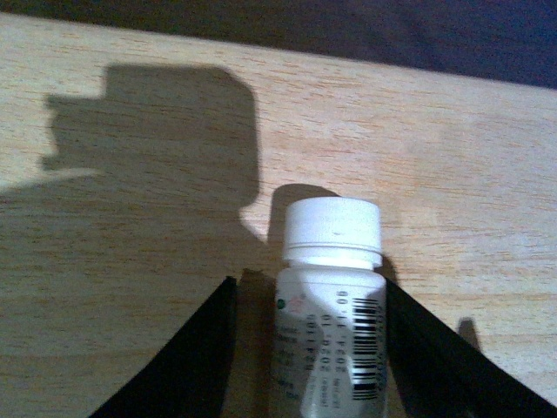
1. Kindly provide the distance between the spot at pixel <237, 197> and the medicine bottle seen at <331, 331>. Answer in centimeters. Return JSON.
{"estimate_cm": 5.3}
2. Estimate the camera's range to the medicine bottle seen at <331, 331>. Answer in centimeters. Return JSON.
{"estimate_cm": 8.4}
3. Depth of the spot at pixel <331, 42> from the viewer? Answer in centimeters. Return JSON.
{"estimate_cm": 13.7}
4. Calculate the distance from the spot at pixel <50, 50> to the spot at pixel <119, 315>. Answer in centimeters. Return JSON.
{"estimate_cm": 9.1}
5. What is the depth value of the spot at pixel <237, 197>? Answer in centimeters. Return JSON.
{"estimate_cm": 11.4}
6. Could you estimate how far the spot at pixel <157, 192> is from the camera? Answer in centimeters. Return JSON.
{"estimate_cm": 11.0}
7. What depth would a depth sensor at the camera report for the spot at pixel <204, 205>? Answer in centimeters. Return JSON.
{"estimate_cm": 11.2}
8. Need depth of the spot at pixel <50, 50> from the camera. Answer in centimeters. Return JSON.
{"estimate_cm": 11.5}
